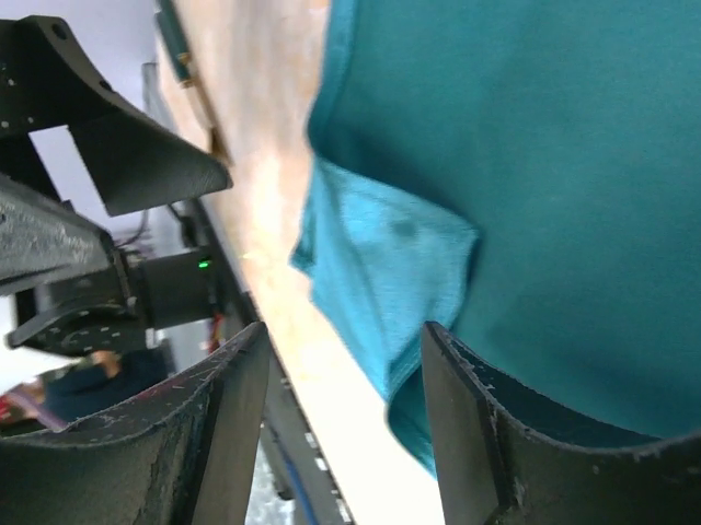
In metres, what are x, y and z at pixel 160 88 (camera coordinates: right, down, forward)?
(-0.214, -0.197, 0.534)

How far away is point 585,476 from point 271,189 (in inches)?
10.61

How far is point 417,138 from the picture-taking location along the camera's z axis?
0.165 metres

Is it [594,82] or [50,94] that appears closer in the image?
[594,82]

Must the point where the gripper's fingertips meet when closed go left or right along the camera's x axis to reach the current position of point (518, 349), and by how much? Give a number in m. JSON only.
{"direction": "right", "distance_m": 0.052}

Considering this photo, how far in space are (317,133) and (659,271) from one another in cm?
15.2

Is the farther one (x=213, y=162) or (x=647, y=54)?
(x=213, y=162)

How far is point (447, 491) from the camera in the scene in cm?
10.9

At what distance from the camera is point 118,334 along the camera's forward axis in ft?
1.202

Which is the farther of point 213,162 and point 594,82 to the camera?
point 213,162

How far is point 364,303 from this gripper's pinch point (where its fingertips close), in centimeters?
4.7

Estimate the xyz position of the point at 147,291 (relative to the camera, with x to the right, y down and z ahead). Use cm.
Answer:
(-16.7, 2.4, 38.9)

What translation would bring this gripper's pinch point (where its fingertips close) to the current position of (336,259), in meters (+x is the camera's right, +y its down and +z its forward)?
(-0.004, -0.023, 0.057)

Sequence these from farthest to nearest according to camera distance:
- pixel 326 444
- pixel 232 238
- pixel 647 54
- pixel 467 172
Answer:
pixel 232 238 > pixel 326 444 > pixel 467 172 > pixel 647 54

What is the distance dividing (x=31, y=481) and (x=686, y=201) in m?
0.115

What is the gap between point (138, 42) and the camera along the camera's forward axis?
1.804 ft

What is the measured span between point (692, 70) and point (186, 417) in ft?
0.369

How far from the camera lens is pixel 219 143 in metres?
0.374

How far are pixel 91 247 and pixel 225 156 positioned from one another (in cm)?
23.0

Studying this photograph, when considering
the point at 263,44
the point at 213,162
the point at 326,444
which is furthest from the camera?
the point at 326,444

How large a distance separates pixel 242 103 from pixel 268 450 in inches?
10.78

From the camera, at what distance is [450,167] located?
153 millimetres

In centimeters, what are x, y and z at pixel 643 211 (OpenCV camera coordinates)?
(6.5, -1.1, 10.3)

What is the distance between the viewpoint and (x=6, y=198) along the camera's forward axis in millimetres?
149

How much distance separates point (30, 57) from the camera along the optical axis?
0.754 ft

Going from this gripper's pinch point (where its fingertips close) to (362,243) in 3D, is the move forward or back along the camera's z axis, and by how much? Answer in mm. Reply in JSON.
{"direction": "forward", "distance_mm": 38}

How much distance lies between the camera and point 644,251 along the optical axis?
10.4 centimetres
